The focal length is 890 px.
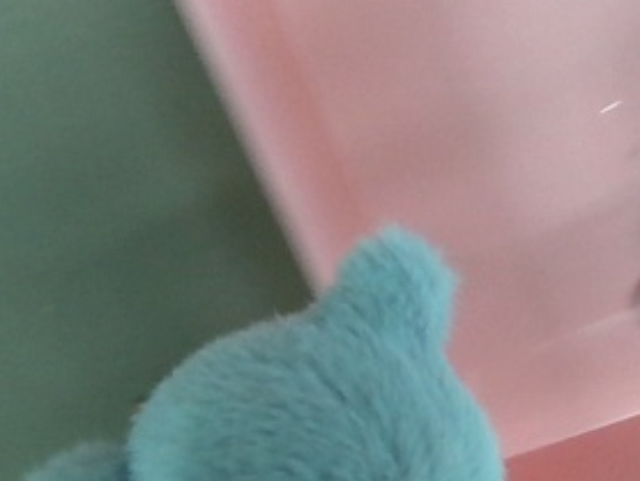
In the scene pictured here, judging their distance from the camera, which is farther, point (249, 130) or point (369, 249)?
point (249, 130)

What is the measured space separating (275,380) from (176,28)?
9.93 inches

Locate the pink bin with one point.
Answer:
[339,245]

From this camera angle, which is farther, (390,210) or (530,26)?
(390,210)

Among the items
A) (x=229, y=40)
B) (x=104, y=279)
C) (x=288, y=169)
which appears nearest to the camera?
(x=229, y=40)

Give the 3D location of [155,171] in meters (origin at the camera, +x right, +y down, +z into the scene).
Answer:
(-0.068, -0.029, 0.380)

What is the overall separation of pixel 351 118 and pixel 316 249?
3.76 inches

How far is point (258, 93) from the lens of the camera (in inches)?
11.33

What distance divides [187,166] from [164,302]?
0.215ft

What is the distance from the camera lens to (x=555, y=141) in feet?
1.203

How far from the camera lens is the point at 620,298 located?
39.5 cm

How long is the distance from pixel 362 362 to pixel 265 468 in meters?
0.022

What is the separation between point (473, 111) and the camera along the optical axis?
0.364 meters

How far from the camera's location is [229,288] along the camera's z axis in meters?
0.400

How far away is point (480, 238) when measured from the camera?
0.386 m

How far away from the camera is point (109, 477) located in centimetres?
14.7

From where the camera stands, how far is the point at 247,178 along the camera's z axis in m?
0.379

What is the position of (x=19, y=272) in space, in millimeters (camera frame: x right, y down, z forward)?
(-131, 14, 402)
